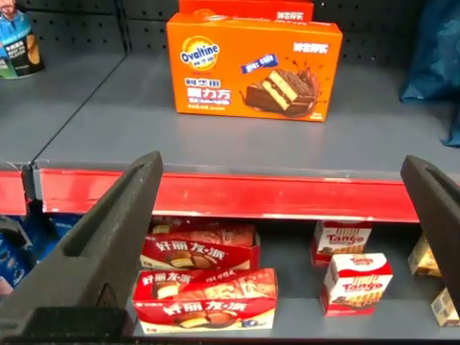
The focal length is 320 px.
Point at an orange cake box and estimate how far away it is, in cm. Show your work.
Position in the image: (254, 65)
Endpoints: (170, 61), (335, 71)
Size in the image = sqrt((335 - 170)^2 + (71 - 61)^2) = 165 px
Real size ≈ 17.7 cm
Distance = focal length * real size / size in the image = 320 * 17.7 / 165 = 34.3 cm
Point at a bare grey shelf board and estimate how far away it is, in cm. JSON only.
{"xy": [377, 129], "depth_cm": 36.3}
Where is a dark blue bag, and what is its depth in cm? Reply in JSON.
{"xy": [437, 72], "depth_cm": 41.4}
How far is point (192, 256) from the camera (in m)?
0.571
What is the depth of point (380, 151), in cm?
32.8
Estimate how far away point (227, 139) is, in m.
0.331
